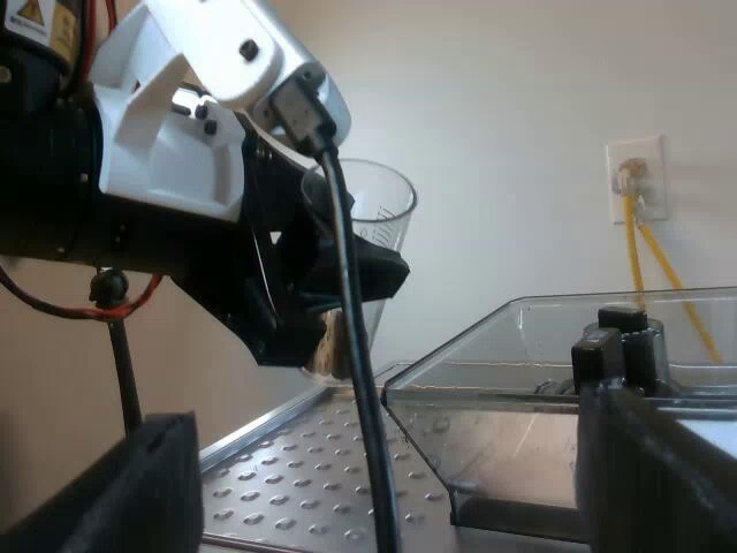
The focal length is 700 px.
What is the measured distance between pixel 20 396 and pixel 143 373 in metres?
0.449

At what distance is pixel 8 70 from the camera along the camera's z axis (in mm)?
227

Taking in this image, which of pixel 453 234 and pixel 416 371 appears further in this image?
pixel 453 234

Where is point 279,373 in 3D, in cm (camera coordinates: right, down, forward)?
(-19.8, 16.8, 139.5)

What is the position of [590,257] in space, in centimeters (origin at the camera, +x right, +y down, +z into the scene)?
(32.0, -4.9, 107.2)

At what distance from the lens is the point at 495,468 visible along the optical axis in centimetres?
25.2

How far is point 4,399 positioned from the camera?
5.927ft

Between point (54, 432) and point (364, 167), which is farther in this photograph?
point (54, 432)

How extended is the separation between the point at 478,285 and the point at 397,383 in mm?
917

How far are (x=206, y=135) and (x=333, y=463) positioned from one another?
0.571 feet

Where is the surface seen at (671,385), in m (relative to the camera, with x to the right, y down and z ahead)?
(0.134, 0.044, 0.326)

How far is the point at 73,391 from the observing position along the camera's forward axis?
1.669 m

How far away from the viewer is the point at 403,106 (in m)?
1.173

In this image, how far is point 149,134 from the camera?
0.233 m

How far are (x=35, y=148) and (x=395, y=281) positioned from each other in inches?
6.07

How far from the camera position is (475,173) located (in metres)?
1.134

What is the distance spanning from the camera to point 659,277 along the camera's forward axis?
3.388ft

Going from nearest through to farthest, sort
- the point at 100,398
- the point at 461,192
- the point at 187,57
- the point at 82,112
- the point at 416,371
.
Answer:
the point at 187,57
the point at 82,112
the point at 416,371
the point at 461,192
the point at 100,398

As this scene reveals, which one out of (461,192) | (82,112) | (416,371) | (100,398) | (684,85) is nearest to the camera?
(82,112)

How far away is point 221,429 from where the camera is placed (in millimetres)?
1489

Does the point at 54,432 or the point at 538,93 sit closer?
the point at 538,93

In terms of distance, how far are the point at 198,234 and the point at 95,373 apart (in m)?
1.503

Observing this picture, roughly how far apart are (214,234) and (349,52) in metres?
1.021
